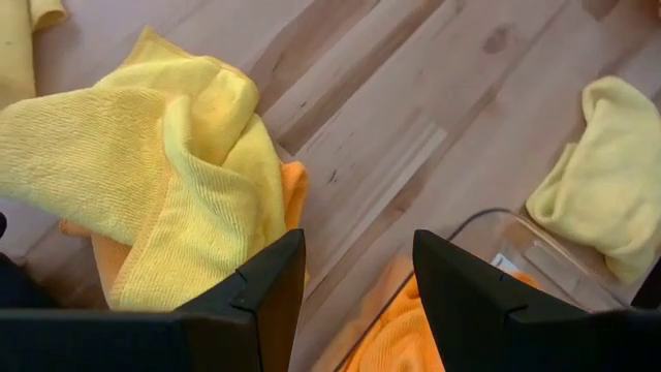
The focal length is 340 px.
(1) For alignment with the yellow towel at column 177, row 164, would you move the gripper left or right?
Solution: left
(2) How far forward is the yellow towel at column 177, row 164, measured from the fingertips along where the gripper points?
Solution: 97 millimetres
